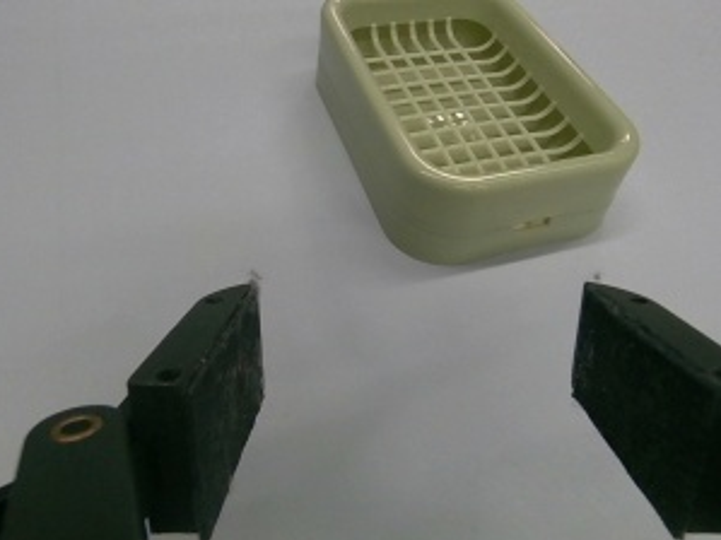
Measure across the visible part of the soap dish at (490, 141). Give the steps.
Physical span ~ 10.4 cm
Edge pixels: (338, 131), (635, 131)
Span in pixels = 635 - 338 = 297 px
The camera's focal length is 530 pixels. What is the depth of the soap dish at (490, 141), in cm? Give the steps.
Depth = focal length * physical span / span in pixels = 530 * 10.4 / 297 = 18.6 cm
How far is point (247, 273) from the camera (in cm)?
16.7
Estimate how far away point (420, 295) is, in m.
0.168
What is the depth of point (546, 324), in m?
0.165
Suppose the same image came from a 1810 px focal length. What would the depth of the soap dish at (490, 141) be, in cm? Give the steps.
Depth = focal length * physical span / span in pixels = 1810 * 10.4 / 297 = 63.4 cm
